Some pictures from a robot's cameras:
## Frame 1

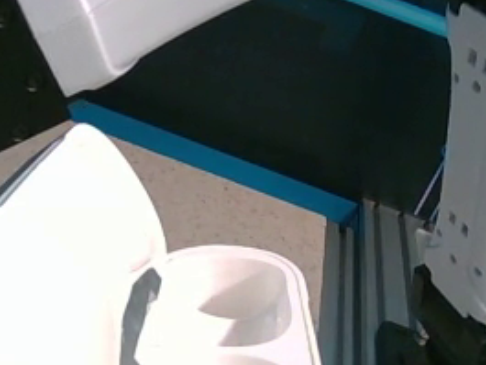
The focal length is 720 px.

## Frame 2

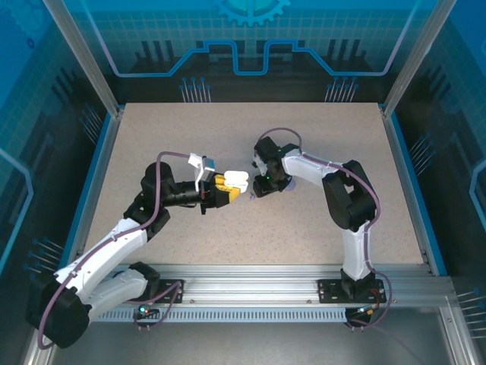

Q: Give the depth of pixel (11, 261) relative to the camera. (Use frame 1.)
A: Depth: 0.065 metres.
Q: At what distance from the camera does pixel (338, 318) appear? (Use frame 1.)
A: Depth: 0.625 metres.
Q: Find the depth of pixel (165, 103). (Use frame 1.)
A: About 0.787 metres.
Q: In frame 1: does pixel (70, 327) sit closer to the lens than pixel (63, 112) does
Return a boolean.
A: True
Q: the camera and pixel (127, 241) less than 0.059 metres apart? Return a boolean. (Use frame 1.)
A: False
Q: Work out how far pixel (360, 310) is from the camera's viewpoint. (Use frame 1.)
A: About 0.638 metres.
